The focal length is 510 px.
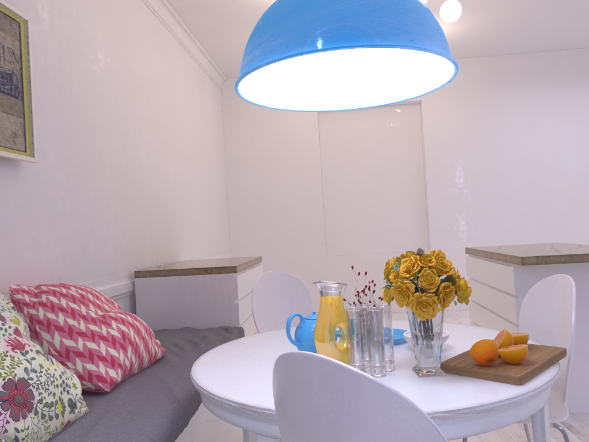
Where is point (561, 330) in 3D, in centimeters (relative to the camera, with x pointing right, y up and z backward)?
(91, -37, -174)

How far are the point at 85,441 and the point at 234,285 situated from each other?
68.6 inches

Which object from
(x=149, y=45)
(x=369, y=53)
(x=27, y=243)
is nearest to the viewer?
(x=369, y=53)

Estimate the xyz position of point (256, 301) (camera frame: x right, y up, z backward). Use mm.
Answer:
(-180, -382, -2431)

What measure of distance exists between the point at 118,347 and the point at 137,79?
2.22 metres

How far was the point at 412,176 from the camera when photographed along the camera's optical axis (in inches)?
242

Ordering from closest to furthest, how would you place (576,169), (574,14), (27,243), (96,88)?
(27,243) → (96,88) → (574,14) → (576,169)

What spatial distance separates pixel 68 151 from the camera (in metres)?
2.58

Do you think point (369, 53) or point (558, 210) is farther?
point (558, 210)

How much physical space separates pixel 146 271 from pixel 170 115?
1585 mm

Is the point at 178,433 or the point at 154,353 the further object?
the point at 154,353

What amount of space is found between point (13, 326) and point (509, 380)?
142cm

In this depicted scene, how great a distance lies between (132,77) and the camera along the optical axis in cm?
348

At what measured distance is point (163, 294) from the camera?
319 centimetres

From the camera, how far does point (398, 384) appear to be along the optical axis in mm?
1332

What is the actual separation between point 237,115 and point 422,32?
5.27m

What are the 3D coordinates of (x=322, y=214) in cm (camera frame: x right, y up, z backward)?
(34, 7, -610)

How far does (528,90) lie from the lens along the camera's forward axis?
5906 mm

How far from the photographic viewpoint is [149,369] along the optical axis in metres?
2.20

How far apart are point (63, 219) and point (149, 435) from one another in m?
1.40

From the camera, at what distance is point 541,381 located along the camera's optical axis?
1.28 metres

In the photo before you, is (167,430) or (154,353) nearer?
(167,430)

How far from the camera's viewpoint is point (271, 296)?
8.42 ft
